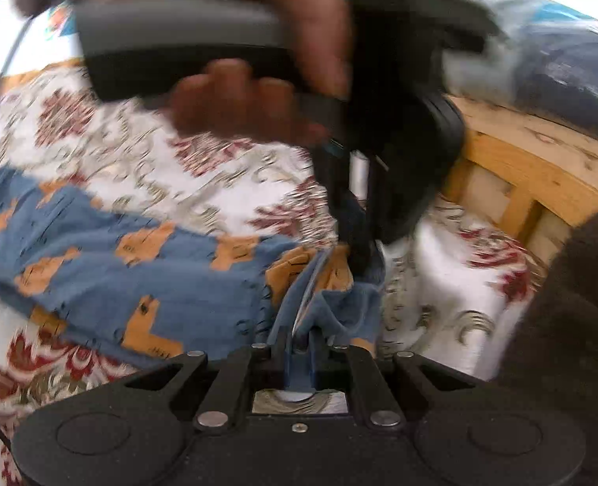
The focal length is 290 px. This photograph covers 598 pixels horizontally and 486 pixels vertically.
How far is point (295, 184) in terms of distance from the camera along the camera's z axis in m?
0.445

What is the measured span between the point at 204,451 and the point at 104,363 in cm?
16.3

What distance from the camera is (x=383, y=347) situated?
0.191 m

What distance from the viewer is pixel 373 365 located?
0.261ft

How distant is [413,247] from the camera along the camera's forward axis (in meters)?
0.245

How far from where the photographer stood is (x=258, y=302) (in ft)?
0.683

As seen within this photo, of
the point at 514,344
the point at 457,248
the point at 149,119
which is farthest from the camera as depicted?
the point at 149,119

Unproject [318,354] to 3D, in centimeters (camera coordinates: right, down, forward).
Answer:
(0.7, 3.9, 9.8)

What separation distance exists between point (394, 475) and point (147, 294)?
198 mm

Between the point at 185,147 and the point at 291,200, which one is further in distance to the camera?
the point at 185,147

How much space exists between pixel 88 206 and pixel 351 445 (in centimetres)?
34.8

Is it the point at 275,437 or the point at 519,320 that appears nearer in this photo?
the point at 275,437

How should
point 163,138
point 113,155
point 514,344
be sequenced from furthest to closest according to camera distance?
point 163,138, point 113,155, point 514,344

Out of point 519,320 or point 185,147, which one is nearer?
point 519,320

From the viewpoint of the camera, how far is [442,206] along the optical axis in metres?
0.421

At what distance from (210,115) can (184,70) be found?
0.068 feet

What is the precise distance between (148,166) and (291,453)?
48.4 cm

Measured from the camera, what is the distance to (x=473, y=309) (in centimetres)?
14.4

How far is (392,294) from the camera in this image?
0.238 m

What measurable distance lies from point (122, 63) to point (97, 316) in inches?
6.65

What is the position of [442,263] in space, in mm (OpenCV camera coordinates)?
(108, 14, 202)

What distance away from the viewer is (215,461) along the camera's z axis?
0.132 ft

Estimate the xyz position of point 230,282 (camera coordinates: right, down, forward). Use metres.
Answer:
(-0.052, 0.030, 0.218)
